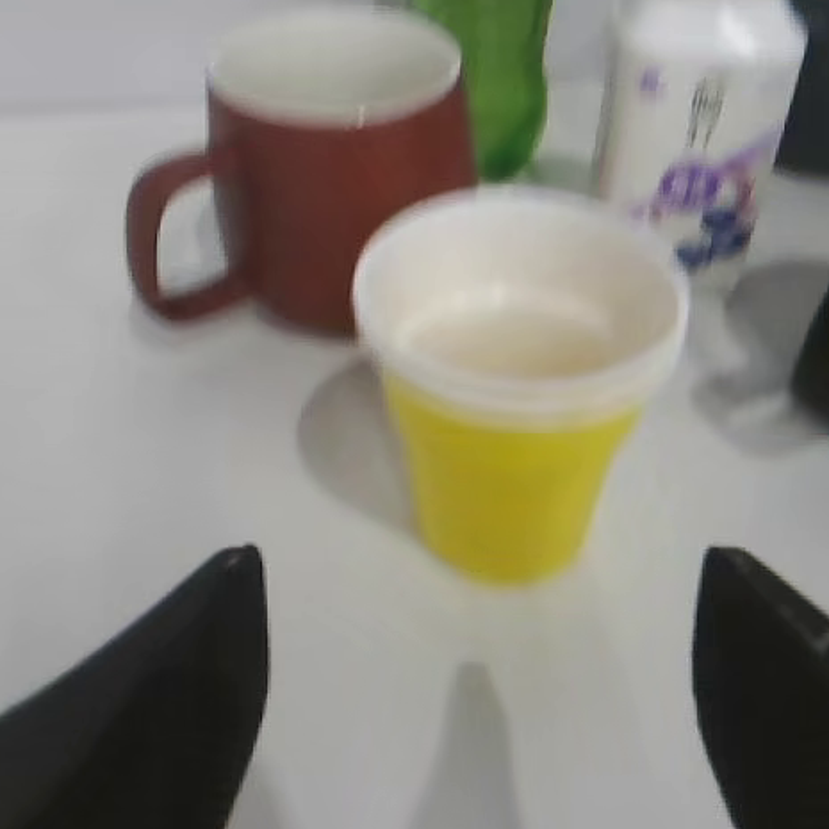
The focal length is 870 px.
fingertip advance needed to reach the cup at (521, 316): 11.2 cm.
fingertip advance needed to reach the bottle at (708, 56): 17.7 cm.
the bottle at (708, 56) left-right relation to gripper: Right.
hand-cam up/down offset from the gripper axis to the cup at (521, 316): 1.1 cm up.
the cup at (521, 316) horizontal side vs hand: Right.
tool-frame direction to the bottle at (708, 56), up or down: Up.
